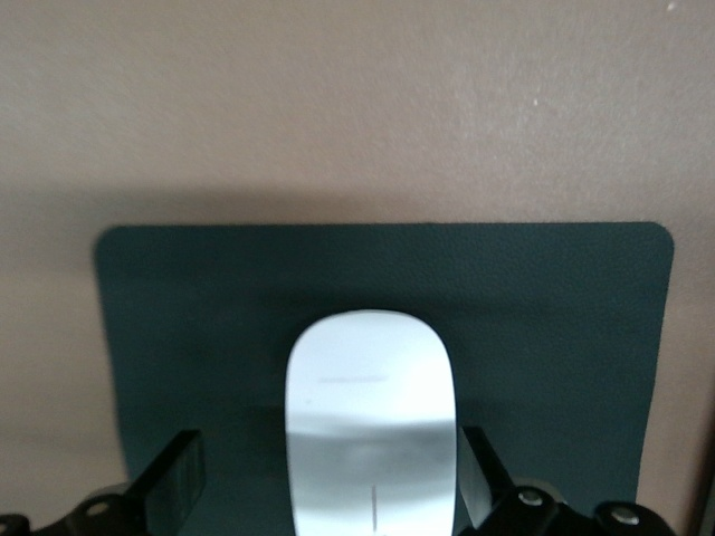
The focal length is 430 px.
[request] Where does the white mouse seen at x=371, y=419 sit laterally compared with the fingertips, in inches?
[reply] 0.5 inches to the right or so.
